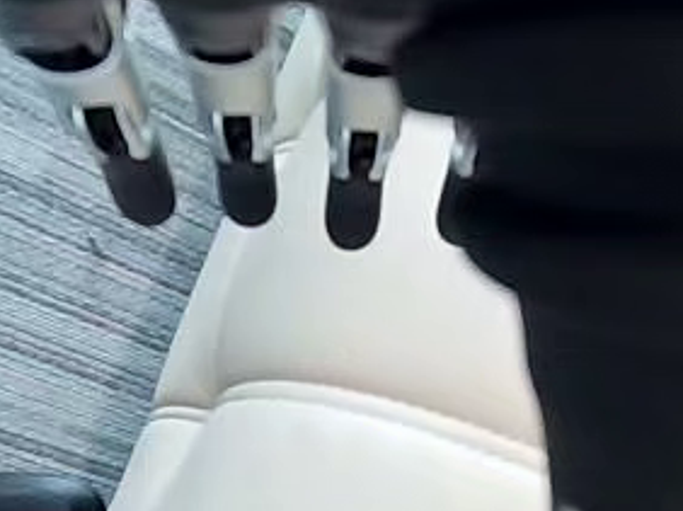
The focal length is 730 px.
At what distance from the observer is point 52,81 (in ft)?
0.41

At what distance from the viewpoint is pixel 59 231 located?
57.5 cm

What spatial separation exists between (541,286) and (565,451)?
17 millimetres

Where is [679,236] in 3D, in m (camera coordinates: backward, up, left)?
(-0.043, 0.001, -0.020)

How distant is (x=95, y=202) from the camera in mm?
594

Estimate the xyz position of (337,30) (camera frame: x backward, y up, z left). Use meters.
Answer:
(-0.118, 0.033, 0.001)

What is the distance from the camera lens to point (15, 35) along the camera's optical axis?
96 mm

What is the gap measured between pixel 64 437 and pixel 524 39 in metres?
0.56

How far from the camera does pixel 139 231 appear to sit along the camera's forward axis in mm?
600

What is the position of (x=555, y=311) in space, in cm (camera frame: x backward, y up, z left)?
(-5.1, -0.4, -1.5)

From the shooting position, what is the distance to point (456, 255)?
259 mm

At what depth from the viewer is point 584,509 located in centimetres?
5.9

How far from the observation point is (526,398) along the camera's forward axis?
0.785 feet

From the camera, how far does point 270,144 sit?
17.1cm
